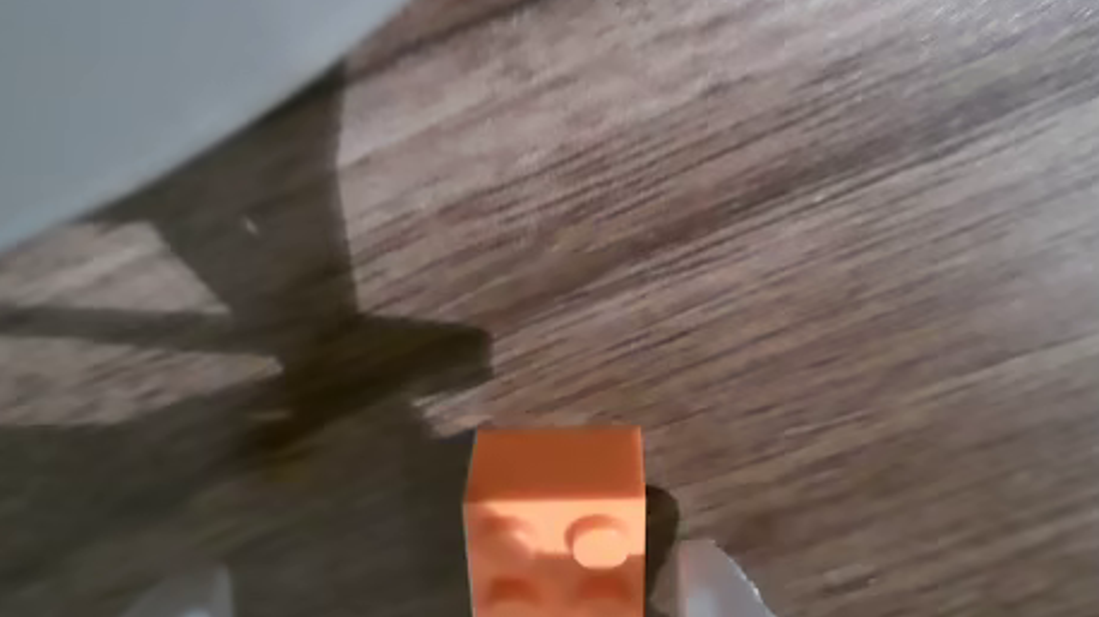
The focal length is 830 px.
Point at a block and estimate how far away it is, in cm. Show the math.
Position in the image: (553, 495)
Edges: (471, 589), (641, 589)
Span in the image = 641 − 471 = 170 px
Physical span ≈ 1.9 cm
Distance from the camera = focal length × physical span / span in the image = 830 × 1.9 / 170 = 9.3 cm
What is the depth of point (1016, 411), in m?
0.095
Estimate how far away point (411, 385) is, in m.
0.093
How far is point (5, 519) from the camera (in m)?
0.100
